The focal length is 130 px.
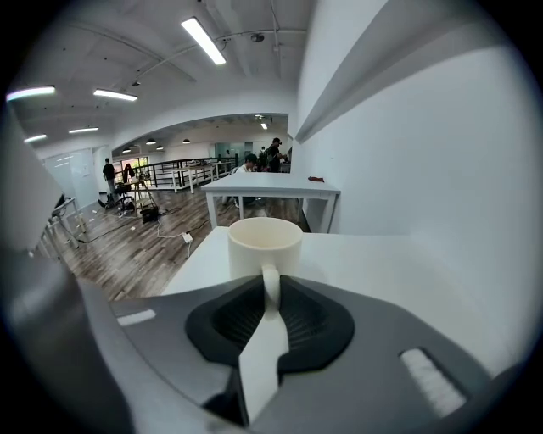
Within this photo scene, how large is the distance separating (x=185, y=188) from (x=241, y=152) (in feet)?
7.628

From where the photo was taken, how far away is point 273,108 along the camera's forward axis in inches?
100.41

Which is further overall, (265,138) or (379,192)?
(265,138)

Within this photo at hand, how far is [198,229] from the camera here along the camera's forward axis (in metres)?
1.674

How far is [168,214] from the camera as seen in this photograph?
6.693 ft

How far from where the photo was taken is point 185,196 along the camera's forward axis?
3111mm

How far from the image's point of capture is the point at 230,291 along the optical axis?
76 millimetres

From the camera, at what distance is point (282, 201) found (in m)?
2.788

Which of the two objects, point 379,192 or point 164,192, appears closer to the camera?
point 379,192

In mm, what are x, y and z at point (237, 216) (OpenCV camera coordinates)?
(-610, 48, 2085)

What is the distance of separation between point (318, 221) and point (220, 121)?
4599 mm

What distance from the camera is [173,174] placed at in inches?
130.46

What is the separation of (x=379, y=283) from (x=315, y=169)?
1.550m

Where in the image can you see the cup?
(265,247)

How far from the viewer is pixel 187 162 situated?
3.626 metres

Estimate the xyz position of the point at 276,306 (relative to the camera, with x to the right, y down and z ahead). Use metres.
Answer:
(0.002, 0.083, 0.100)

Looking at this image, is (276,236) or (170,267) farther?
(170,267)

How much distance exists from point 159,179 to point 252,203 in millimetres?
4304
